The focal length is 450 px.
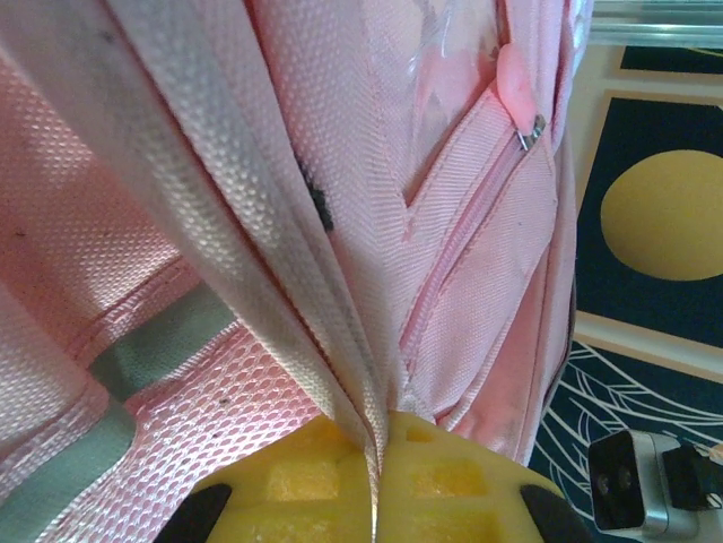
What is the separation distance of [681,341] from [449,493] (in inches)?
25.27

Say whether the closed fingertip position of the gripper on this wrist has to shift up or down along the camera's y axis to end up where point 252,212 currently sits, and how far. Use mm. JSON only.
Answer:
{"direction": "up", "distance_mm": 43}

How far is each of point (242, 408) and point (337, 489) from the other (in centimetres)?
4.7

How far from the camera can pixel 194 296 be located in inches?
3.89

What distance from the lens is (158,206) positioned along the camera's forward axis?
0.060 meters

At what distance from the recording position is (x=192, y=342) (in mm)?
101

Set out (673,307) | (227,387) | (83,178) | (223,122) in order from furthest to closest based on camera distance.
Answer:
(673,307)
(227,387)
(83,178)
(223,122)

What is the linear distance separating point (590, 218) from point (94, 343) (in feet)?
2.161

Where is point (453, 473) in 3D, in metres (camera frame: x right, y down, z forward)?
(0.015, 0.032, 0.070)

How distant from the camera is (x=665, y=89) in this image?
2.003 feet

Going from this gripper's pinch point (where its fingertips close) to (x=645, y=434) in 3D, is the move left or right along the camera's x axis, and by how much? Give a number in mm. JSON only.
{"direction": "right", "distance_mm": 129}

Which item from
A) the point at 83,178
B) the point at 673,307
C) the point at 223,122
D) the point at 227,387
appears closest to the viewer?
the point at 223,122

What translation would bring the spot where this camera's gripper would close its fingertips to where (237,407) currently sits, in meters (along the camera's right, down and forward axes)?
(-0.030, -0.003, 0.011)

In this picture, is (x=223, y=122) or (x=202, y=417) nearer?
(x=223, y=122)

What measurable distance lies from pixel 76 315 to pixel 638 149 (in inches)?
27.95

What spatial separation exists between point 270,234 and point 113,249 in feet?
0.147

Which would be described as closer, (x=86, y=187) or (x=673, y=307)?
(x=86, y=187)

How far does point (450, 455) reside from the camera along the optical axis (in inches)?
2.88

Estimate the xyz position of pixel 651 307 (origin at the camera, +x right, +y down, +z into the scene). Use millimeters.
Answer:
(385, 43, 584)

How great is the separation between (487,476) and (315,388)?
1.19 inches

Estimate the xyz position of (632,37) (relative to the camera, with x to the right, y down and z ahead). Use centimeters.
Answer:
(38.4, -33.2, 62.3)

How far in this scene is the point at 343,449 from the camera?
2.93 inches

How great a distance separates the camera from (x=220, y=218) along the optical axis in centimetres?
6.2

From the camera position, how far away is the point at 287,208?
2.62 inches

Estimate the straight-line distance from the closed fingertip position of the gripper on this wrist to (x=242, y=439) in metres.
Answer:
0.032

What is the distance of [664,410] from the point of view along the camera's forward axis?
562mm

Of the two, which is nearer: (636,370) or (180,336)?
(180,336)
